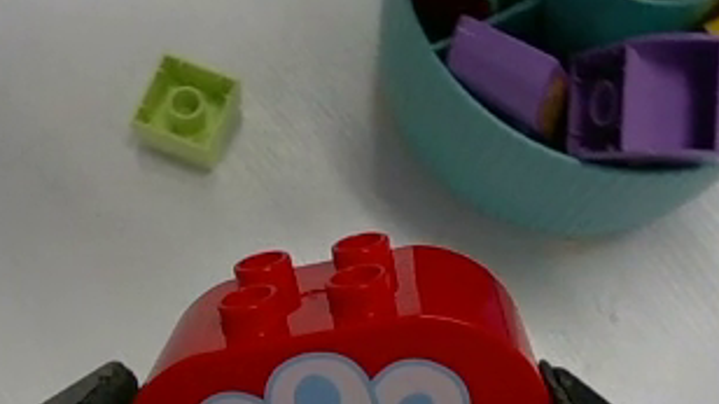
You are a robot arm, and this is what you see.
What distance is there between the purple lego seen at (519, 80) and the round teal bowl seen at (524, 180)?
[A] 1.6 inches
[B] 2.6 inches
[A] 1.6 inches

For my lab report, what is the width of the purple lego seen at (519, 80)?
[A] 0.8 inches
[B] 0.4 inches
[A] 0.8 inches

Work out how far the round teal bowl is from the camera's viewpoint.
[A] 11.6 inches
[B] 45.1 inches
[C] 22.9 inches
[A] 11.6 inches

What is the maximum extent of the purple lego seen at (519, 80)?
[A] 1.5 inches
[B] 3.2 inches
[A] 1.5 inches

